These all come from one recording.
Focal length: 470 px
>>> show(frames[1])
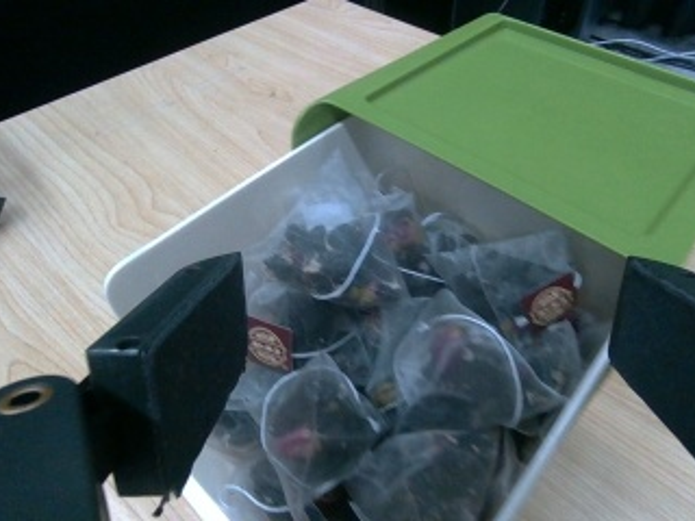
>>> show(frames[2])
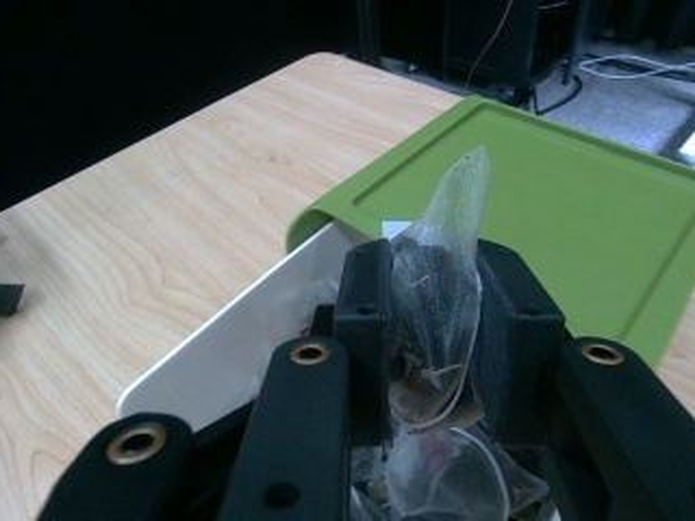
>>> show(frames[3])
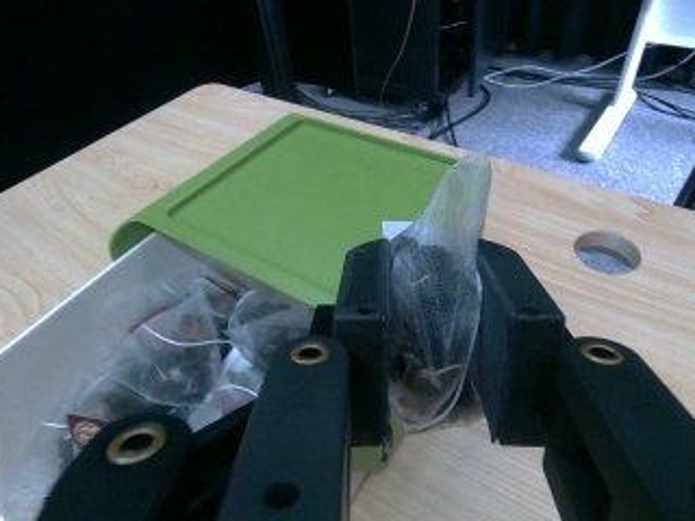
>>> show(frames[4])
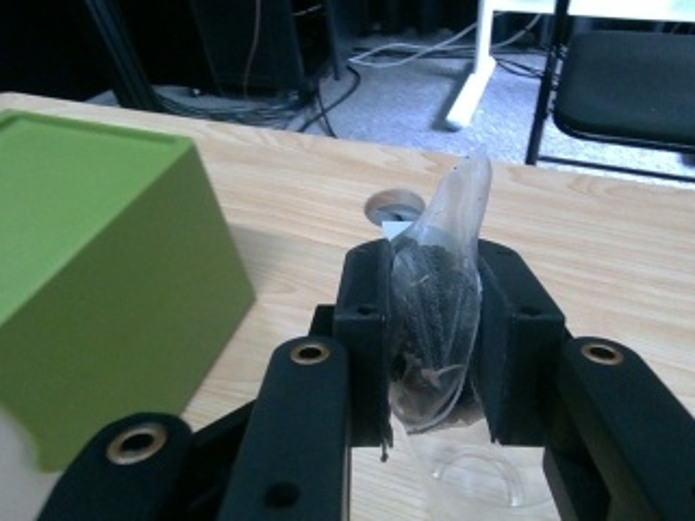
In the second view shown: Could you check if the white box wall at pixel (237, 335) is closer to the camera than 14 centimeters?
no
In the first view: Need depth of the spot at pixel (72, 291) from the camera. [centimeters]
The depth is 29.7 centimeters.
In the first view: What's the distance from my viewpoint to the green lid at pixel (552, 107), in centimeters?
18.6 centimeters from the camera.
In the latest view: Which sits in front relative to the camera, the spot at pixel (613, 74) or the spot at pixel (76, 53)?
The spot at pixel (613, 74), I think.
